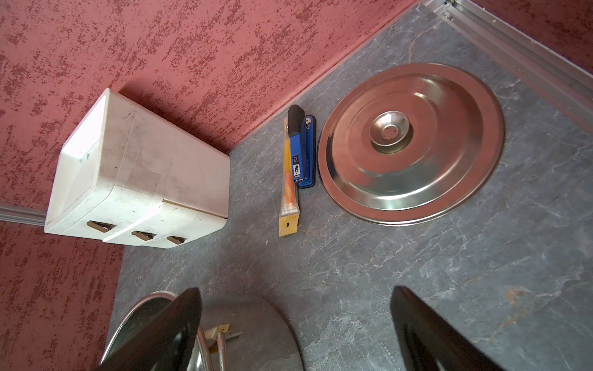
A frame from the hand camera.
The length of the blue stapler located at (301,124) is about 14.8 centimetres.
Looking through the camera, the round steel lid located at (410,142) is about 30.6 centimetres away.
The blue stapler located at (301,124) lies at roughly 40.1 centimetres from the camera.
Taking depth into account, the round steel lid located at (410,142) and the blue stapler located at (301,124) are 19.0 centimetres apart.
